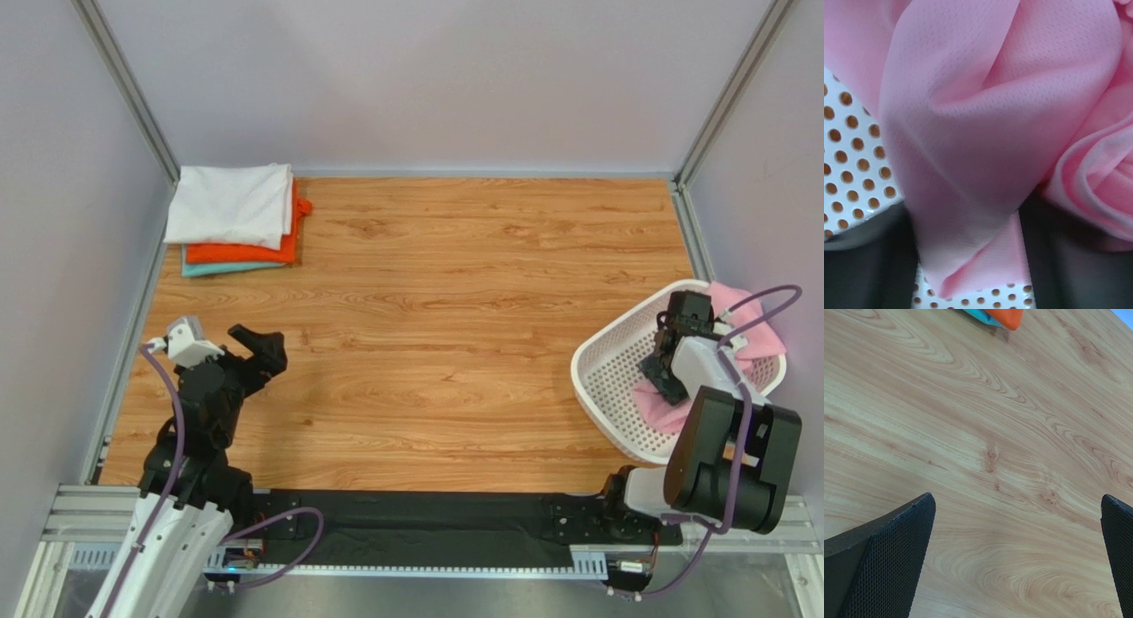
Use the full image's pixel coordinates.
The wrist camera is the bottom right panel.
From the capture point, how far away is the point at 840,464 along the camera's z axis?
0.257m

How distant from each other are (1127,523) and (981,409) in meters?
0.252

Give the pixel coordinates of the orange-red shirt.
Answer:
[1003,310]

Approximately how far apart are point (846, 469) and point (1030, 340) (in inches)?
11.74

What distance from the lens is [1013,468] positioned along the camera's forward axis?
0.332 metres

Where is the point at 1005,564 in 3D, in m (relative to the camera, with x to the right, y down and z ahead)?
(0.028, 0.104, 0.294)

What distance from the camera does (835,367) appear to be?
0.278m

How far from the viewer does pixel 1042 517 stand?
0.331 m

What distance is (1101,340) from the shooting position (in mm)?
493

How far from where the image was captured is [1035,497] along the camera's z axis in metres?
0.335

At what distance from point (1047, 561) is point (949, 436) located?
6.93 inches

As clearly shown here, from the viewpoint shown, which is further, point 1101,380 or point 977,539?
point 1101,380

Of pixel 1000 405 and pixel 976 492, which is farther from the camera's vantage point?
pixel 1000 405

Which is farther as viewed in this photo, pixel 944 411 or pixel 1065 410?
pixel 1065 410

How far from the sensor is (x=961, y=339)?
1.152ft

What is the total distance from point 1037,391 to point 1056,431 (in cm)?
6.0

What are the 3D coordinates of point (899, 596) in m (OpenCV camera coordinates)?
(-0.029, 0.049, 0.111)

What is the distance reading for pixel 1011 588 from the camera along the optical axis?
29.0 cm
